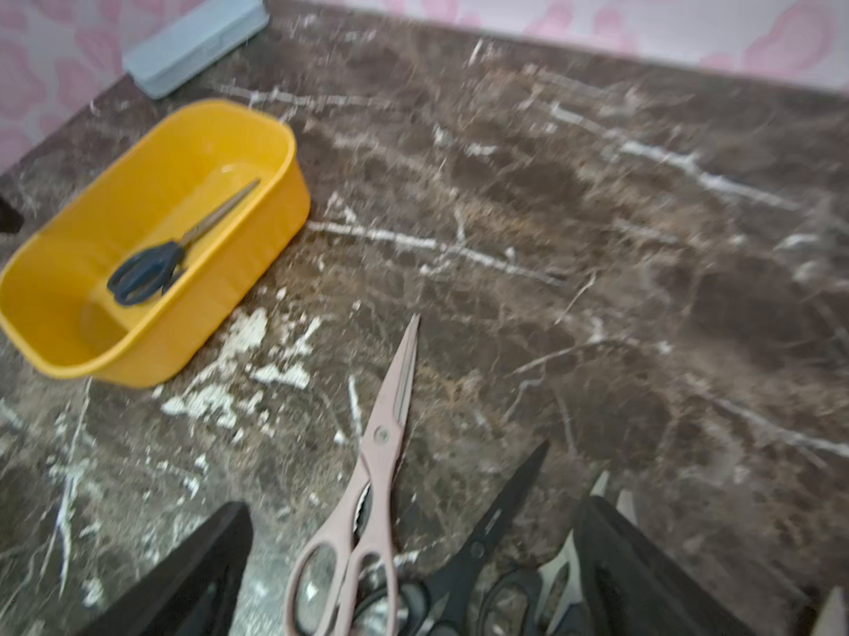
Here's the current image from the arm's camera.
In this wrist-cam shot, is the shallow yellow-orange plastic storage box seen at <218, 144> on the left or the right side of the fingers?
left
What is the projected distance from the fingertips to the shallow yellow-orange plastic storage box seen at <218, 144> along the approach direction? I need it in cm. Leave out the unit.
34.6
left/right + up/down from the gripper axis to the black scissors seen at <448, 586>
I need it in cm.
right by 2.2 / down by 13.1
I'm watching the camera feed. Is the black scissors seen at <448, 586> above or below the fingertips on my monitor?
below
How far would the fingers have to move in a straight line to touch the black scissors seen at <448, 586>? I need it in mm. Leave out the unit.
144
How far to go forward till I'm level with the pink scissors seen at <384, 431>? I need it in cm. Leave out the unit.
12.0
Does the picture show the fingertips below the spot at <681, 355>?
yes
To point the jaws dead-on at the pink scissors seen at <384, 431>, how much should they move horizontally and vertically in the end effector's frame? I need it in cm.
left by 1.7 / down by 8.3
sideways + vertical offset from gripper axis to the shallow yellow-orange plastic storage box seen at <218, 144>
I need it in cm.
left by 20.2 / up by 7.4
